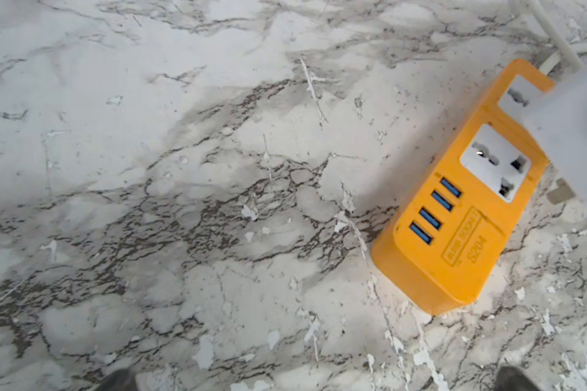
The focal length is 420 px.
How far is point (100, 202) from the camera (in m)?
0.208
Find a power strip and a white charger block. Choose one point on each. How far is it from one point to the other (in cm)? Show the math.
Power strip: pixel (438, 246), depth ≈ 20.3 cm
White charger block: pixel (568, 116), depth ≈ 16.1 cm
Gap across the image ≈ 6.7 cm
Depth gap = 20.3 - 16.1 = 4.2 cm
Distance = sqrt(gap across the image^2 + depth gap^2) = sqrt(6.7^2 + 4.2^2) = 7.9 cm
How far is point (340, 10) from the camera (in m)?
0.301
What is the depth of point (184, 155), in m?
0.228
